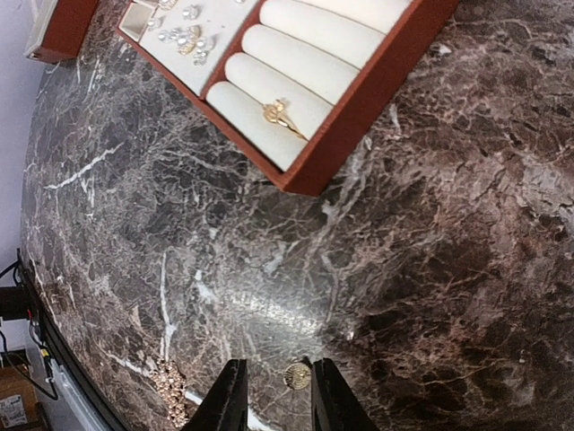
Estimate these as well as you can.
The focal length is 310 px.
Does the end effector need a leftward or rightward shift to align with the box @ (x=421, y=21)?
Right
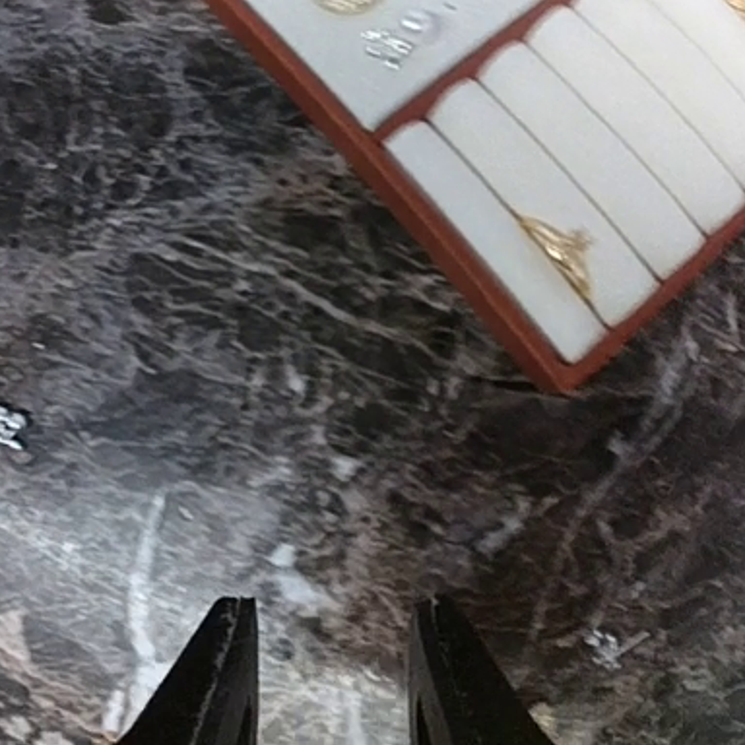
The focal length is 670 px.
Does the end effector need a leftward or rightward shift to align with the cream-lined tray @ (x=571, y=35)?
Right
